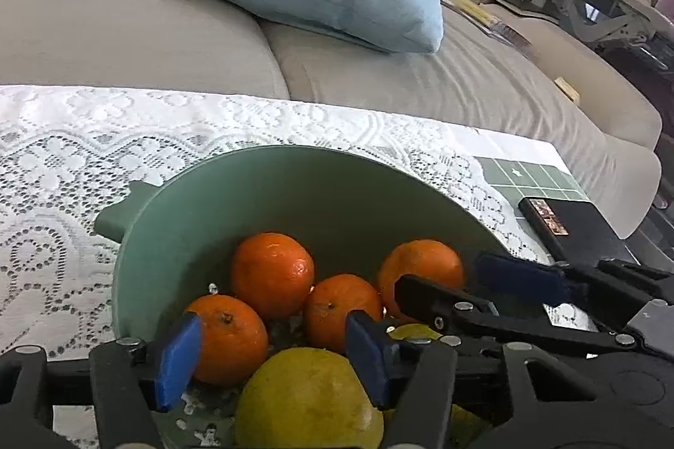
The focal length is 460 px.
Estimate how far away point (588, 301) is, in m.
0.168
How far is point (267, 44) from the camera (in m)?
0.612
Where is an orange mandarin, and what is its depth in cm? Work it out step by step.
Position in the image: (230, 345)
Edges: (224, 294), (233, 386)
Apparent size = √((233 − 224)² + (386 − 294)²) = 92 px
True size ≈ 4.3 cm
Depth = focal length × true size / apparent size = 460 × 4.3 / 92 = 21.5 cm
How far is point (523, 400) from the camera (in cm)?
6.8
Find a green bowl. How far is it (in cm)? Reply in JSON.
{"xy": [171, 231], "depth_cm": 20.1}
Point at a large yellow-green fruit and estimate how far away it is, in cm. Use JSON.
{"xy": [306, 407], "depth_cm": 16.0}
